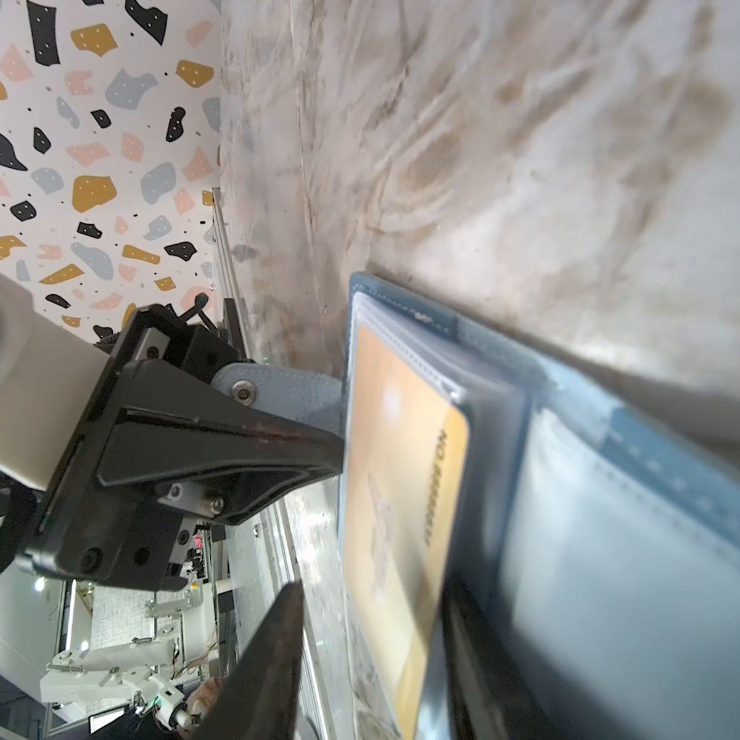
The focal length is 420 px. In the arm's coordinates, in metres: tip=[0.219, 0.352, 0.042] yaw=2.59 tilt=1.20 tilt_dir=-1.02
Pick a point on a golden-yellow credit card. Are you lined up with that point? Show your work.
Golden-yellow credit card: at (407, 430)
Where the gripper would land if it went straight down: (408, 591)
Offset right in the picture ≈ 0.002 m
Offset up in the picture ≈ 0.037 m
Picture right, in the arm's axes = (cos(yaw), sin(yaw)) = (cos(2.59), sin(2.59)) = (-0.852, 0.524)
Picture up, in the arm's axes = (-sin(yaw), cos(yaw)) = (-0.524, -0.852)
Move = offset right × picture right + offset up × picture up = 0.002 × (-0.852, 0.524) + 0.037 × (-0.524, -0.852) = (-0.021, -0.030) m
New position = tip + move = (0.219, 0.352) + (-0.021, -0.030) = (0.198, 0.322) m
Length of the move = √((-0.021)² + (-0.030)²) = 0.037 m
Lined up (within 0.02 m)? 0.037 ≥ 0.02, so no
